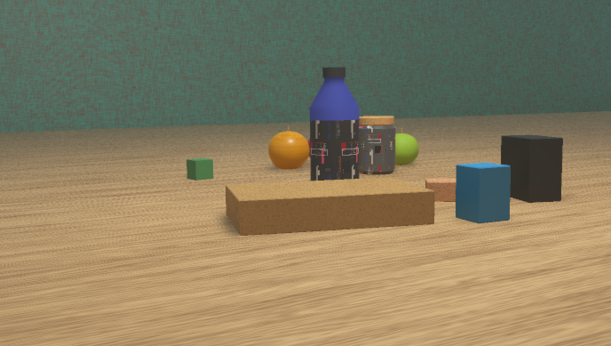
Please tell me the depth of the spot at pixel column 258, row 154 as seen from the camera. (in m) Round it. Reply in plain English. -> Its depth is about 1.47 meters.
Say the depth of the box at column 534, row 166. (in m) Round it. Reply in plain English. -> 0.74 meters from the camera.
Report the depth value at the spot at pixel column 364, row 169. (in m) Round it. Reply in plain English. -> Approximately 1.03 meters.
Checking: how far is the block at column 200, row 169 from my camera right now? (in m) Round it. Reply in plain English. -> I'd estimate 0.99 meters.
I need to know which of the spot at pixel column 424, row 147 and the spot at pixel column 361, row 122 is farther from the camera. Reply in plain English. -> The spot at pixel column 424, row 147 lies farther out.
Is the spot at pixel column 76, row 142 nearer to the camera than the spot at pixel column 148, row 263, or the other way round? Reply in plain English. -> The spot at pixel column 148, row 263 is nearer the lens.
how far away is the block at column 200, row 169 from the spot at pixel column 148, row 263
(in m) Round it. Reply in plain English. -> The distance is about 0.52 meters.
